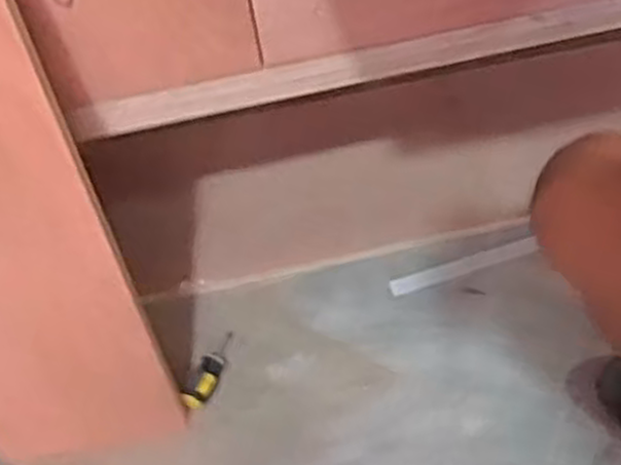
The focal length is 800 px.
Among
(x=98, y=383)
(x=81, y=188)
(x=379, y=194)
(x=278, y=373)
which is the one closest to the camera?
(x=81, y=188)

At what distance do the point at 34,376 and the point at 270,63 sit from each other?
39.3 centimetres

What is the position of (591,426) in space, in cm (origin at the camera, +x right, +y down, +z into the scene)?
(29.0, 20.1, 82.0)

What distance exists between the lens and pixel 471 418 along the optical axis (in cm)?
84.9

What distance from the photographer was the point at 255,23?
66.8 cm

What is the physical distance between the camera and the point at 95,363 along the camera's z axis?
800mm

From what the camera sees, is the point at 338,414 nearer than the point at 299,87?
No

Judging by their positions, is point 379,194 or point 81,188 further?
point 379,194

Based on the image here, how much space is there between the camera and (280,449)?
0.847m

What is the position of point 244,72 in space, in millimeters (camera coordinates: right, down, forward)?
(-58, -140, 700)

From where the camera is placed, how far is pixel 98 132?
71.2 cm

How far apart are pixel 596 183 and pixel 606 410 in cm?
43.8

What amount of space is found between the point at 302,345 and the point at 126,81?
1.259 feet

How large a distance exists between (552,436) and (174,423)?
398 mm

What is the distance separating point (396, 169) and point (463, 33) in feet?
1.007

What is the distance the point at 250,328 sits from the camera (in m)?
0.941

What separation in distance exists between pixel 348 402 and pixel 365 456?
6.5 cm

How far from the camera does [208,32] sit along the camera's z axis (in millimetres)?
666

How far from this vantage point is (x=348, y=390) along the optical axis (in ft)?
2.912

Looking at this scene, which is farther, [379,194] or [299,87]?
[379,194]

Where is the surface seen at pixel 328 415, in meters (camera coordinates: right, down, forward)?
(0.020, 0.200, 0.870)

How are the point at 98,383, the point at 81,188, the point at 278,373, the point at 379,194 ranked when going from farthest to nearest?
1. the point at 379,194
2. the point at 278,373
3. the point at 98,383
4. the point at 81,188

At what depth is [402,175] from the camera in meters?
1.006
